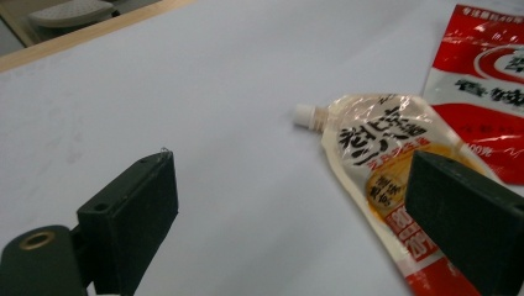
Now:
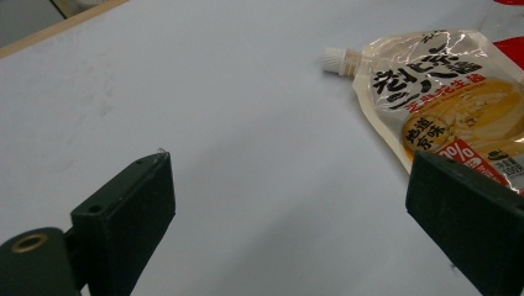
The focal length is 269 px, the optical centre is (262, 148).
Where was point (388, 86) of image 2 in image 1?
[352, 143]
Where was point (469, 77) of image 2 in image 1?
[417, 139]
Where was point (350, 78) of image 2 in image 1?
[318, 132]
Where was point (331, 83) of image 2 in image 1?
[302, 136]
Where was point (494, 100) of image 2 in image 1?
hidden
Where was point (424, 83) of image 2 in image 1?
[382, 142]
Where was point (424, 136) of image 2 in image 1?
[384, 193]
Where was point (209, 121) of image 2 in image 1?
[186, 172]
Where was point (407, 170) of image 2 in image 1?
[370, 225]
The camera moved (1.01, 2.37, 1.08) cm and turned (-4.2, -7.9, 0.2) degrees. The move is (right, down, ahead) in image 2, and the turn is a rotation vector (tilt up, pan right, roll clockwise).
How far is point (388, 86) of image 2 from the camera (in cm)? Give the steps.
Same point in image 1: (352, 143)
Lens distortion: small
Corrected for the turn = (352, 143) rotated by (4.2, 7.9, -0.2) degrees = (396, 122)
Parallax in y = 122 - 86 = 36 px
Pixels from centre = 122 - 148 = -26 px
Depth = (focal length · move down - pixels from centre · move ahead) / parallax = (269 · 2.37 - (-26) · 1.08) / 36 = (637.53 - (-28.08)) / 36 = 665.61 / 36 = 18.5 cm
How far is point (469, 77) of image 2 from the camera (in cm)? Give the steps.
Same point in image 1: (417, 139)
Lens distortion: small
Corrected for the turn = (417, 139) rotated by (4.2, 7.9, -0.2) degrees = (472, 117)
Parallax in y = 117 - 77 = 40 px
Pixels from centre = 117 - 148 = -31 px
Depth = (focal length · move down - pixels from centre · move ahead) / parallax = (269 · 2.37 - (-31) · 1.08) / 40 = (637.53 - (-33.48)) / 40 = 671.01 / 40 = 16.8 cm
